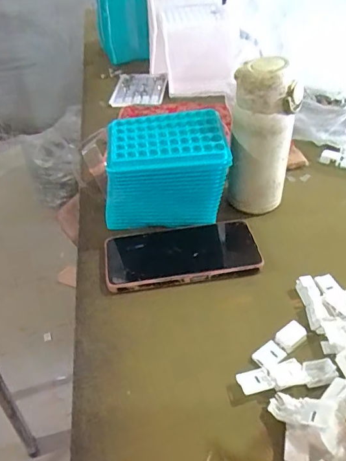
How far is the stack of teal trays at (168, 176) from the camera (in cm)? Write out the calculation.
Endpoints: (105, 164), (231, 164)
Physical size ≈ 14.7 cm
Size in pixels = 231 - 105 = 126 px
Focal length ≈ 430 px
Distance = focal length * physical size / size in pixels = 430 * 14.7 / 126 = 50.2 cm
